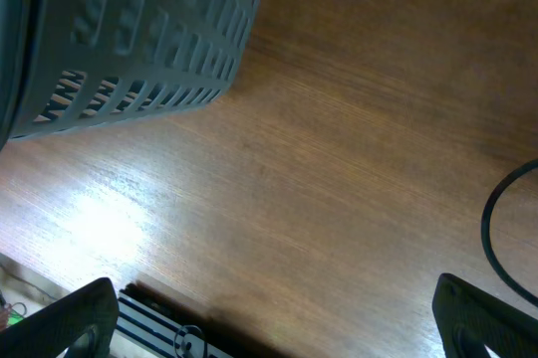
Your fingertips get to the grey basket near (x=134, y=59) if you move the hand 2.6 inches left, 2.2 inches up and 3.5 inches forward.
